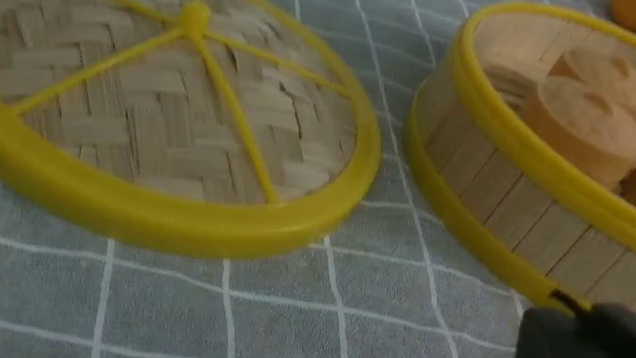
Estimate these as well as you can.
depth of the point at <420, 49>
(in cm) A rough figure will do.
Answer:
57 cm
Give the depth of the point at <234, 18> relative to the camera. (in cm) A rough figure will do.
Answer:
43 cm
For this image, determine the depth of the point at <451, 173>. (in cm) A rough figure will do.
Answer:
43 cm
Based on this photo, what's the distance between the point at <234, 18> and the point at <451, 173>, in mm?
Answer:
135 mm
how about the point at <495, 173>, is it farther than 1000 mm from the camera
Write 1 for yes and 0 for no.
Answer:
0
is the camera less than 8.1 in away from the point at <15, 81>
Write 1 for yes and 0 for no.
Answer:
0
